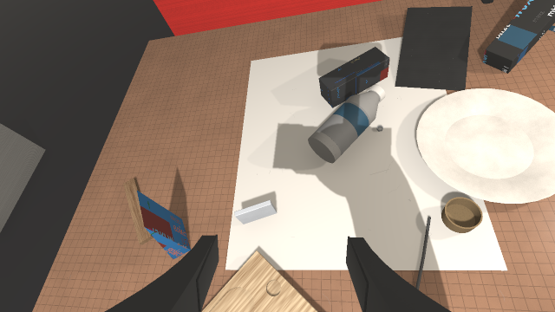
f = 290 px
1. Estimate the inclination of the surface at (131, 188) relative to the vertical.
89 degrees
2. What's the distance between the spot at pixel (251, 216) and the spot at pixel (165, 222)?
13 cm
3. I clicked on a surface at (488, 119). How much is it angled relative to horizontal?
1 degree
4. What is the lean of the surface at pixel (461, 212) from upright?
90 degrees
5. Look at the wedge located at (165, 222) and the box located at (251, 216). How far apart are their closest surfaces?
9 cm
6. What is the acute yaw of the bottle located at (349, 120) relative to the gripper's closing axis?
46 degrees
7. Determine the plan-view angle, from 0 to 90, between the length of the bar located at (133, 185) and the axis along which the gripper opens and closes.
59 degrees
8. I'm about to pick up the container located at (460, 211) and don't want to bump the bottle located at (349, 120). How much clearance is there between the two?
16 cm
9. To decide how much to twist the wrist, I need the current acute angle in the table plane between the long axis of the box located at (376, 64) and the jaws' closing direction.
28 degrees
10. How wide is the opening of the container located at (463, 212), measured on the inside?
4 cm
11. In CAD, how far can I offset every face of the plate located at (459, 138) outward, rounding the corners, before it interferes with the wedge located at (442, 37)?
2 cm
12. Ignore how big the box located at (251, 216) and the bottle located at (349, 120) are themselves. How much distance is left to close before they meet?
12 cm
